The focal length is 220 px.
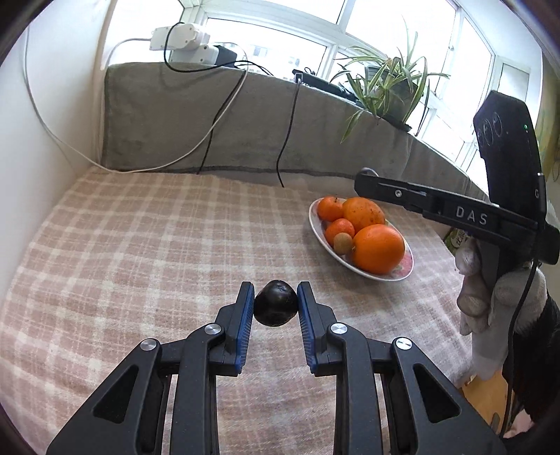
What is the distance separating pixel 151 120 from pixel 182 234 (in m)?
0.226

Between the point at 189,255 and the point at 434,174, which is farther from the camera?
the point at 434,174

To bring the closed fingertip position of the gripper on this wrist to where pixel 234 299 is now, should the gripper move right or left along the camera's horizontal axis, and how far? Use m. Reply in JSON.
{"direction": "left", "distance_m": 0.039}

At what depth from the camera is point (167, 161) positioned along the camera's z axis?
0.349m

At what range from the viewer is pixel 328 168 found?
42.8 centimetres

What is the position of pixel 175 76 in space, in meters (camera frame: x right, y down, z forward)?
(-0.161, -0.250, 0.249)

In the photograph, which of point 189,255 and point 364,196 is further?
point 189,255

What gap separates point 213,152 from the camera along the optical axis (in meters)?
0.358

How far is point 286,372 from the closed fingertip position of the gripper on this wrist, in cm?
8.4

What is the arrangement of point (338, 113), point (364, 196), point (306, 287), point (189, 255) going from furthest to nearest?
point (338, 113)
point (189, 255)
point (364, 196)
point (306, 287)

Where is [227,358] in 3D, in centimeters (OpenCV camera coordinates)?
(-1.7, 4.4, 6.5)

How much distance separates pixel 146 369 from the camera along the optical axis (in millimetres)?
49

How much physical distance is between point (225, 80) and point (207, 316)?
33.6cm

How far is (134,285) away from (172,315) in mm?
51

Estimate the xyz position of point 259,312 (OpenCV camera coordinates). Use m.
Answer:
(-0.009, 0.042, 0.110)

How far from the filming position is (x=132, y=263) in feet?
0.617

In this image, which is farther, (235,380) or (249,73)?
(249,73)

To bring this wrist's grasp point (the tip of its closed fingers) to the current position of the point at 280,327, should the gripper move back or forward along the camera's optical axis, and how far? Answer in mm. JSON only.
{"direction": "forward", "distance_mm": 54}

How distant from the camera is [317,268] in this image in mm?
262

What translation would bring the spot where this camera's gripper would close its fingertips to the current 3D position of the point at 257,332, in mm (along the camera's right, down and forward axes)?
(-16, 53, 45)

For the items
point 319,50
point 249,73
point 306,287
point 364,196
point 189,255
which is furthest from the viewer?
point 319,50

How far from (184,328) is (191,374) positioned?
12.8 cm

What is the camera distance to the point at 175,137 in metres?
0.323

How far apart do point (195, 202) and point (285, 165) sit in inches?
7.65

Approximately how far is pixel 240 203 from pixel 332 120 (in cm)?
23.4

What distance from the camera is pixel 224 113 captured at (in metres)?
0.316

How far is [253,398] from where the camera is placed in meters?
0.128
